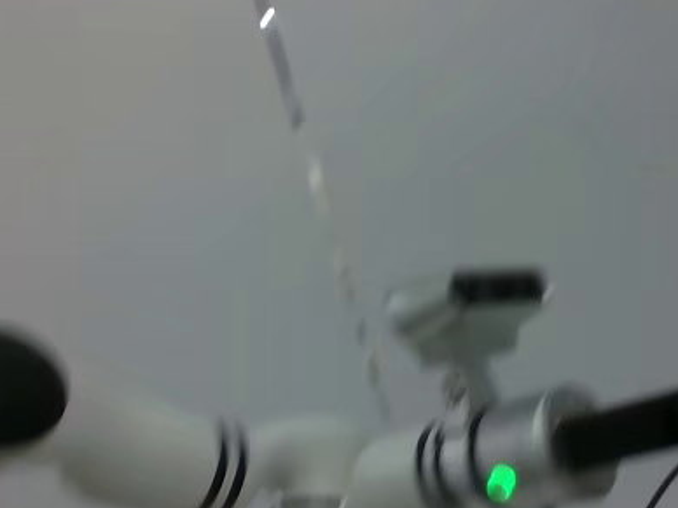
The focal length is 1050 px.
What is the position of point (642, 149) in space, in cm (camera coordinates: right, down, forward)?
(26.9, -9.4, 92.5)

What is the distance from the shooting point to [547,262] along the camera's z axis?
908 millimetres

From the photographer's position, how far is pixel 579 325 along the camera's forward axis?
90.3 cm

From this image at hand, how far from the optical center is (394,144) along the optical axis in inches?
35.88

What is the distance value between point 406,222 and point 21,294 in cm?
31.6

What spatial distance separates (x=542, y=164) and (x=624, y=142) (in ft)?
0.257

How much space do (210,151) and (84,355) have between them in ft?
0.641

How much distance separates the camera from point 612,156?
0.923 meters

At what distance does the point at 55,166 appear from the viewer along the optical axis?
89.1 cm

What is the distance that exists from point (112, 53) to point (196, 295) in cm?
21.5

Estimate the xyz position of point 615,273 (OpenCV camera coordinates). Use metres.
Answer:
(0.242, 0.017, 0.911)

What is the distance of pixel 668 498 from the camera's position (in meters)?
0.891

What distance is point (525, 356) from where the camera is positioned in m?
0.897

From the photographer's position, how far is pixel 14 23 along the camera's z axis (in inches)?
35.60

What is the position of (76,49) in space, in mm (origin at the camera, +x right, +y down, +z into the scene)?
(-216, -169, 905)

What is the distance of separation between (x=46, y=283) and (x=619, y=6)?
54.8 cm

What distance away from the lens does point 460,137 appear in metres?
0.916

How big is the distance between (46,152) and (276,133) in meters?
0.186
